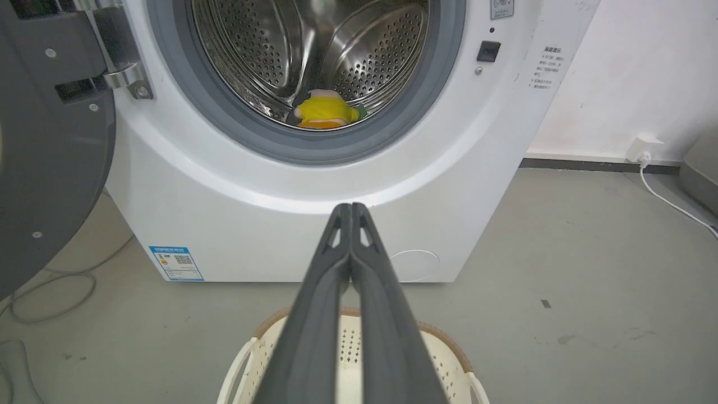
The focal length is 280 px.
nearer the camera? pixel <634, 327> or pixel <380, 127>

Measured from the camera, the closer of pixel <634, 327> and pixel <380, 127> is pixel <380, 127>.

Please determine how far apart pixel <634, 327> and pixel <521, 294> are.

Measured in 3D, the distance from pixel <634, 327> to pixel <521, 294> is 9.7 in.

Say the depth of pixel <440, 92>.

The z-distance from the camera to pixel <440, 92> is 13.8 in.

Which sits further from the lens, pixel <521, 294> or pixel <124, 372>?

Of pixel <124, 372> and pixel <521, 294>, the more distant from the viewpoint is pixel <521, 294>.

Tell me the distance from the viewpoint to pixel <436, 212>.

The estimated depth of pixel <436, 212> from the camera is 17.8 in.

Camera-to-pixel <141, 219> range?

The depth of pixel <141, 219> is 17.1 in.

